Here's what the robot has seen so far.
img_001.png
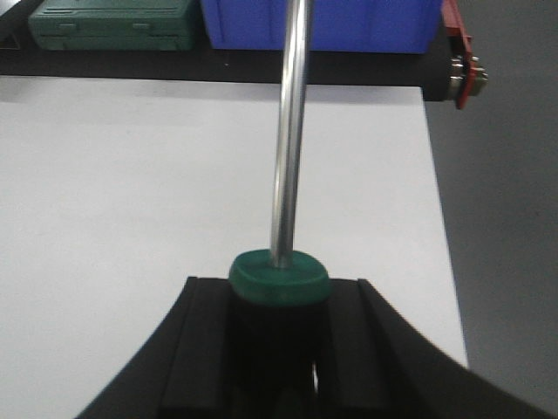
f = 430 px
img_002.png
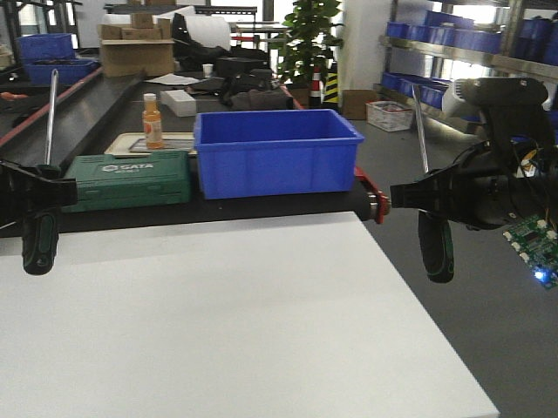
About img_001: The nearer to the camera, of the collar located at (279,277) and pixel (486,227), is the collar located at (279,277).
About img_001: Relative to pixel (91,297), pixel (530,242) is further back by 95 cm.
